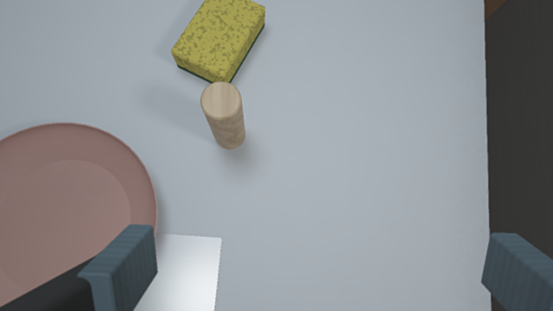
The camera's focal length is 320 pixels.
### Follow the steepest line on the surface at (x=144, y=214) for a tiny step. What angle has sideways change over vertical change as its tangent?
Approximately 60 degrees

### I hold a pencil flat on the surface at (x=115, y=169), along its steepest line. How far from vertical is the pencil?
Approximately 66 degrees

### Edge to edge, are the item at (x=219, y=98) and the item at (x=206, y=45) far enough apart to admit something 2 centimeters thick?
Yes

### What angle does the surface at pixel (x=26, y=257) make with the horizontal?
Approximately 0 degrees

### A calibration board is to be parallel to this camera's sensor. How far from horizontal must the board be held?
Approximately 15 degrees

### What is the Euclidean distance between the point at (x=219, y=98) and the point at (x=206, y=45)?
Approximately 10 centimeters

